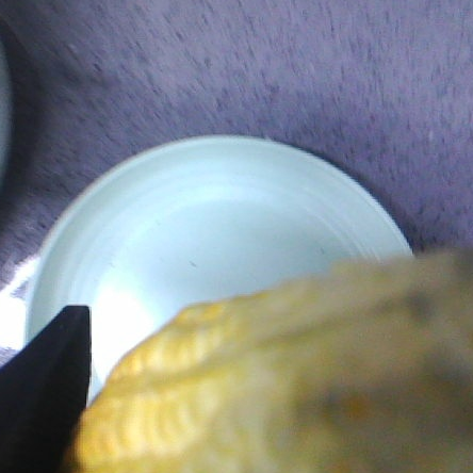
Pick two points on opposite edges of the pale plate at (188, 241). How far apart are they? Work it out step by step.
True size ≈ 17.4 cm
Edges: (28, 313), (342, 173)
Size in the image = √((342 − 28)² + (313 − 173)²) = 344 px
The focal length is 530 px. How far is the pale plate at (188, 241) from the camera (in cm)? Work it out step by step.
Distance = focal length × true size ÷ size in the image = 530 × 17.4 ÷ 344 = 26.8 cm
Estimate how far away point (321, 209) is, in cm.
27.3
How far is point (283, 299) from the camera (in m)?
0.107
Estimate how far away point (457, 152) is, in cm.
29.7
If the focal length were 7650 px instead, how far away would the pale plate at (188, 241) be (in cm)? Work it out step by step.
Distance = focal length × true size ÷ size in the image = 7650 × 17.4 ÷ 344 = 386.9 cm
